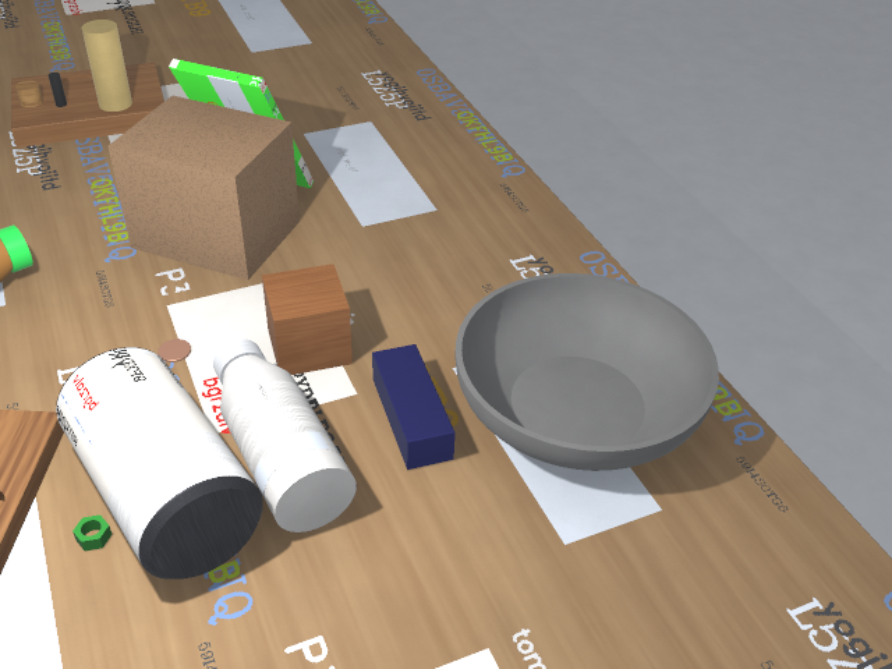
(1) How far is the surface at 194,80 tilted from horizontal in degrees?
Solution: 63°
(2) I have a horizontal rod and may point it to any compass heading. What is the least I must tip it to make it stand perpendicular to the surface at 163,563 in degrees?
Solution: 0°
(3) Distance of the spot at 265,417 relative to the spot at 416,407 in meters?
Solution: 0.089 m
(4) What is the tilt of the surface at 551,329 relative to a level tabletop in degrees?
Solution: 36°
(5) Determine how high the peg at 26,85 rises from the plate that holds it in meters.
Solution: 0.016 m
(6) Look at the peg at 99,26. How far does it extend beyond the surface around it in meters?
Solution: 0.069 m
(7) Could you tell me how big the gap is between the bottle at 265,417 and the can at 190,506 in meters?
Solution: 0.004 m
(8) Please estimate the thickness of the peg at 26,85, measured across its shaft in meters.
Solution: 0.019 m
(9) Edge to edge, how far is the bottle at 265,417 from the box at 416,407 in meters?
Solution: 0.038 m
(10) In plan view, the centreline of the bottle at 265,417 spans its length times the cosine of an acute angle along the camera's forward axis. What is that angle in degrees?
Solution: 30°
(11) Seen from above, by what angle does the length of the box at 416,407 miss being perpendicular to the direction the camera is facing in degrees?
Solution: 72°
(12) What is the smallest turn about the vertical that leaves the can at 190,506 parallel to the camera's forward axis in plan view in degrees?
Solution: 38°
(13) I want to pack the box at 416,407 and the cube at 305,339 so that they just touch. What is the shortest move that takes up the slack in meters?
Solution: 0.020 m
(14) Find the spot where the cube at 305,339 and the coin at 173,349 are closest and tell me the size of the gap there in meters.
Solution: 0.051 m
